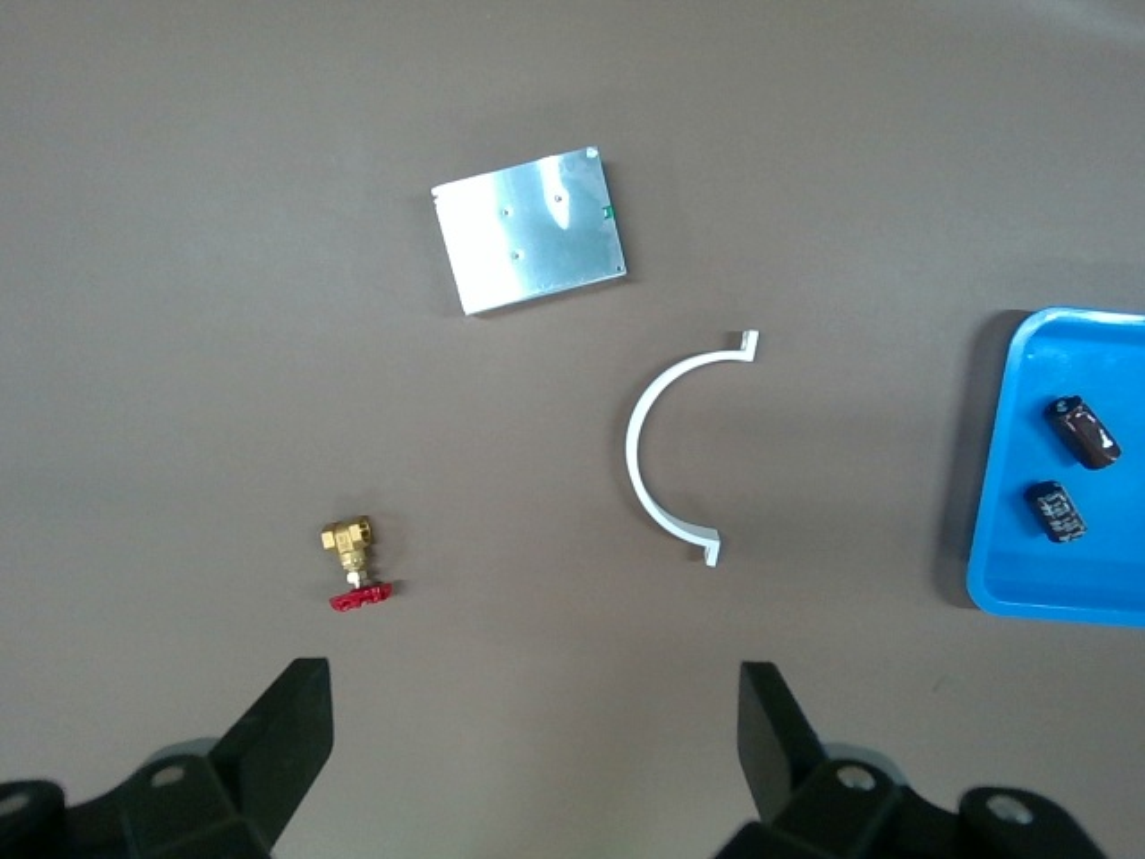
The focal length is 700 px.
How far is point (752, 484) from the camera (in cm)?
60.1
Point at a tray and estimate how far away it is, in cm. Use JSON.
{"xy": [1002, 539], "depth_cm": 61.2}
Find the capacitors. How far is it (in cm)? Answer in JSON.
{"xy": [1086, 432], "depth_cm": 57.0}
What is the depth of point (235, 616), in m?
0.613
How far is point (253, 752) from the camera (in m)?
0.116
